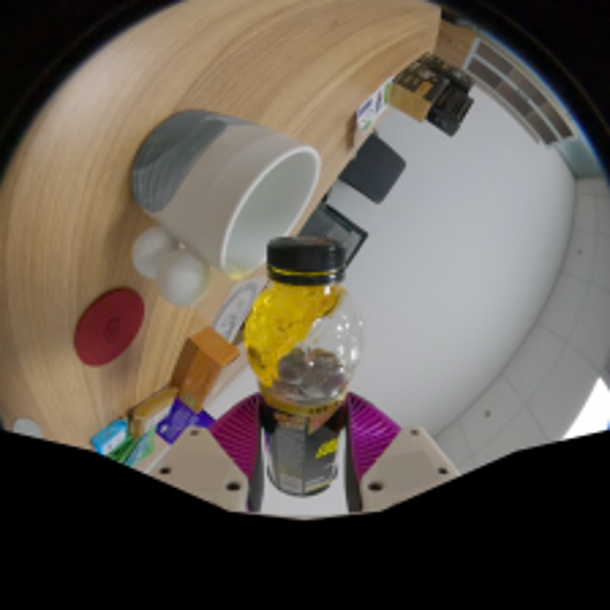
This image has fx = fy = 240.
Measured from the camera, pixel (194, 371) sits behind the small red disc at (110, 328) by 20.2 centimetres.
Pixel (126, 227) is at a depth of 12.6 centimetres.
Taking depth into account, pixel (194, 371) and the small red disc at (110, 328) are 22.3 centimetres apart.
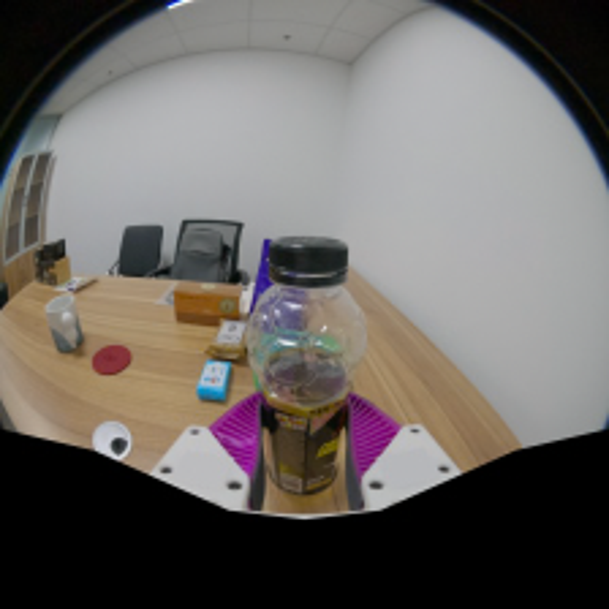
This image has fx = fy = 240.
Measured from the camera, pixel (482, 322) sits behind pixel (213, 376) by 15.1 centimetres.
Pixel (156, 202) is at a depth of 150.2 centimetres.
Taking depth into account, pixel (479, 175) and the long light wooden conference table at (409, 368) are 56.5 centimetres apart.
